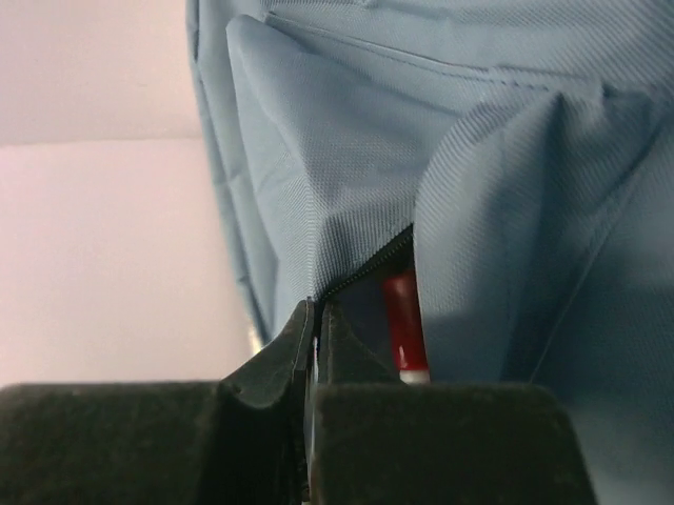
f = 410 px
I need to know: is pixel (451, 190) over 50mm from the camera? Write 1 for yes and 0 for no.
1
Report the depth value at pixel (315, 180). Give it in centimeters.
Roughly 14.3cm
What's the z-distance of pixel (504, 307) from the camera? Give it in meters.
Roughly 0.115m
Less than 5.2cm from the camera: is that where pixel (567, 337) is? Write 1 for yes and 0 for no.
0
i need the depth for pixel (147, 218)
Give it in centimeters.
Roughly 75.7cm
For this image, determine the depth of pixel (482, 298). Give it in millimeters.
Roughly 113mm
